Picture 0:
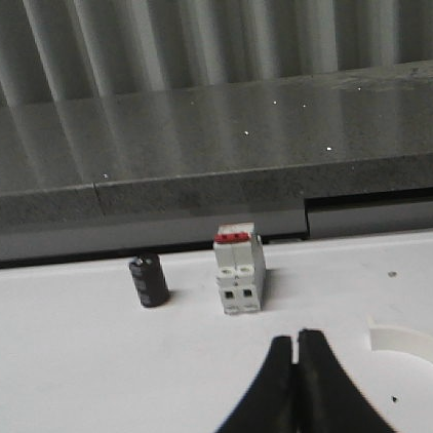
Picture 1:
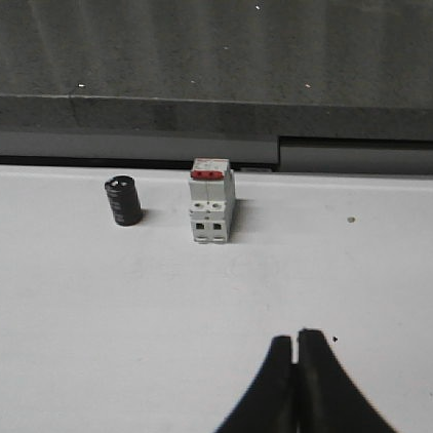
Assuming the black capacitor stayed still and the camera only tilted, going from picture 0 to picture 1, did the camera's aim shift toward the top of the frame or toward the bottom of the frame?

toward the bottom of the frame

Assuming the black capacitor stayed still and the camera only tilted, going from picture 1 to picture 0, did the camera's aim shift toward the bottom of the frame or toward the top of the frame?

toward the top of the frame

